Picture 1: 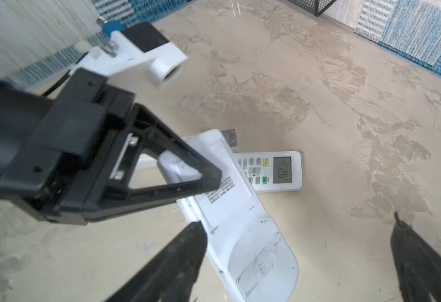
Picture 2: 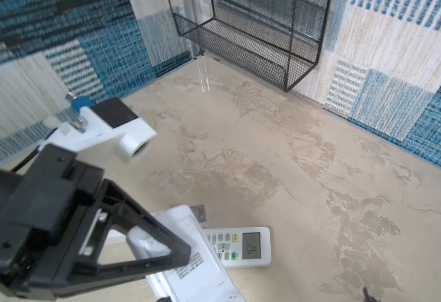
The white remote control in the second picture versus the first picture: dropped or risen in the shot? Dropped
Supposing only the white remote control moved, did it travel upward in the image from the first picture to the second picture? No
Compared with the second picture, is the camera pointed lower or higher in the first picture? Lower
